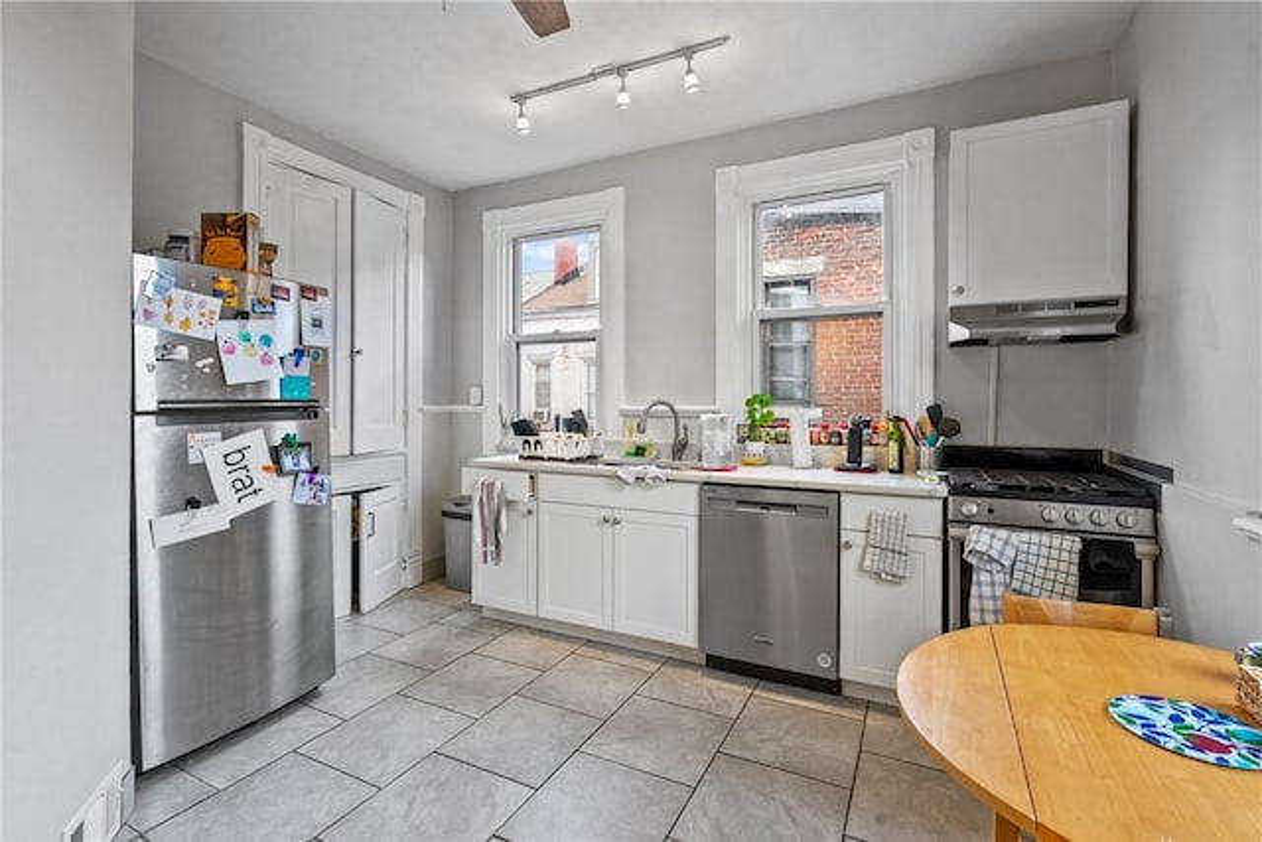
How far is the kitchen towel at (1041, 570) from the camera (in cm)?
202.0
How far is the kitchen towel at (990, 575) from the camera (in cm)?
209.2
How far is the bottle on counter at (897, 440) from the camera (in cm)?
271.5
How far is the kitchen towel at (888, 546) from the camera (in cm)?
229.7
